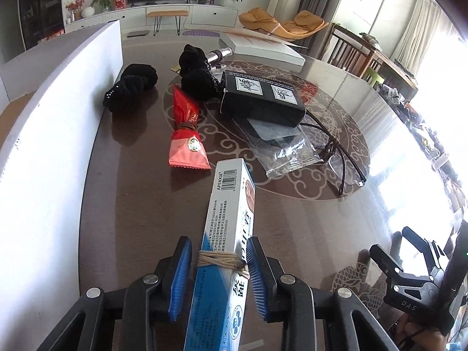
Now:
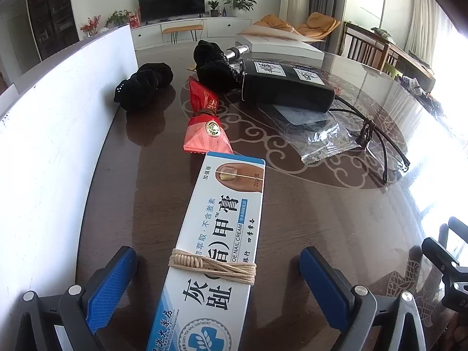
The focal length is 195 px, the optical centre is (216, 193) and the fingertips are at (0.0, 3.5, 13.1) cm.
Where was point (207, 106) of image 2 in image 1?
[189, 119]
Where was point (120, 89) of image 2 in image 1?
[109, 95]
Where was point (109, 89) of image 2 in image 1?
[97, 91]
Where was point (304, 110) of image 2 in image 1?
[275, 125]
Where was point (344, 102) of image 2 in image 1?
[314, 118]
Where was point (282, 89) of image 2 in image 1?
[258, 105]
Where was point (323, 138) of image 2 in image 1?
[288, 153]
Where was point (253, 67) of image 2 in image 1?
[234, 84]
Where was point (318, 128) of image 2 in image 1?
[285, 145]
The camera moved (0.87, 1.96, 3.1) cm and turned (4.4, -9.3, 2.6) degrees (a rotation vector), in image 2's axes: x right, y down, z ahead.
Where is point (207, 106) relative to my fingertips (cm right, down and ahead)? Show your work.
Match in image 1: (189, 119)
Lens distortion: too large to triangulate
Estimated depth ≈ 17.1 cm
Right of the camera ≈ -0.8 cm
Down from the camera ≈ -8.2 cm
From the fingertips = (right, down, depth) − fingertips = (-0.8, -8.2, 17.1) − (0.0, 3.5, 13.1) = (-0.8, -11.7, 4.0) cm
Between the fingers? no
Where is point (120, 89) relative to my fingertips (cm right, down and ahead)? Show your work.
Match in image 1: (109, 95)
Lens distortion: too large to triangulate
Estimated depth ≈ 16.4 cm
Right of the camera ≈ -10.0 cm
Down from the camera ≈ -10.9 cm
From the fingertips = (right, down, depth) − fingertips = (-10.0, -10.9, 16.4) − (0.0, 3.5, 13.1) = (-10.0, -14.4, 3.3) cm
Between the fingers? no
